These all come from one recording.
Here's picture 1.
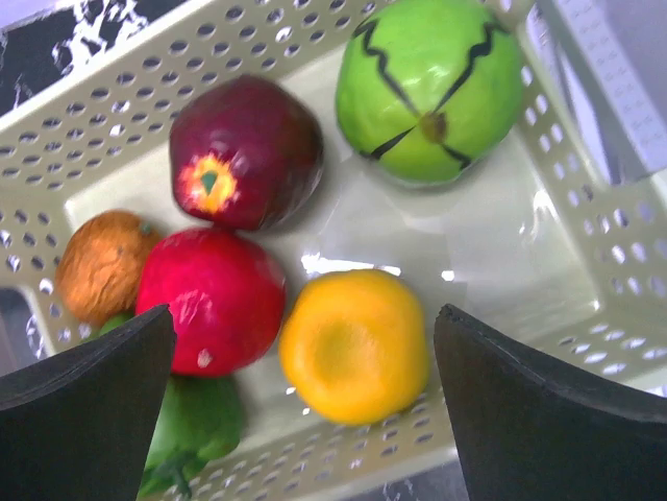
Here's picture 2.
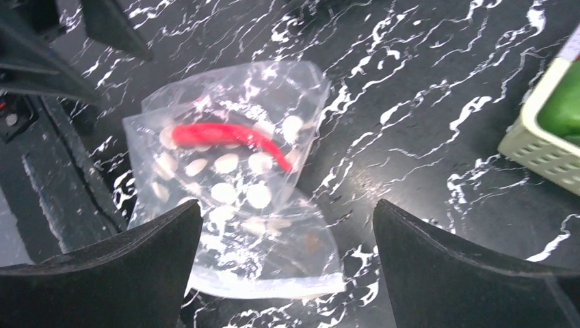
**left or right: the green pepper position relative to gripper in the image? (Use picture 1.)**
left

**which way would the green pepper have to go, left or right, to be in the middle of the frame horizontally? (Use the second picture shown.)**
left

